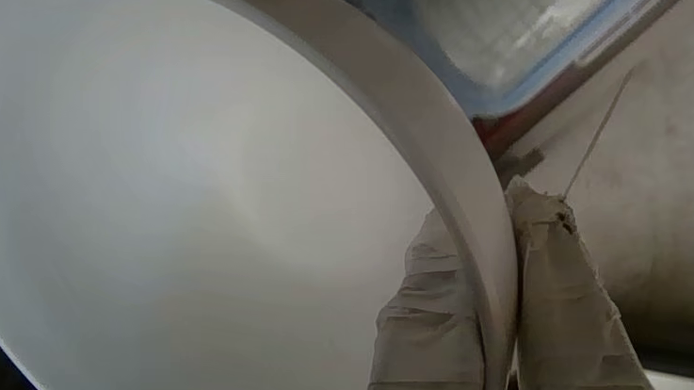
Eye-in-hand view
What's the camera's distance to the surface at (654,251)? No need to be exact. Use a full sentence. Answer: The distance from the camera to the surface at (654,251) comes out to 630 millimetres.
From the camera, how far is the surface at (563,108)? No need to be exact. Use a full sentence. Answer: The range from the camera to the surface at (563,108) is 554 millimetres.
Could you check if the surface at (581,132) is closer to the camera than 1000 millimetres? True or false? Answer: true
Is the surface at (507,46) set back farther from the camera than the surface at (664,123)? True or false? Answer: false
Find the distance between the surface at (654,251) and the surface at (534,137). No need to be exact. Reply in plain English. Answer: Straight-line distance, the surface at (654,251) to the surface at (534,137): 207 millimetres.
Let me know the depth of the surface at (534,137). No need to be exact. Use a full sentence. Answer: Looking through the camera, the surface at (534,137) is about 580 millimetres away.
i need the depth for the surface at (599,186)
No need to be exact. Use a full sentence. Answer: The surface at (599,186) appears at a camera distance of 648 millimetres.
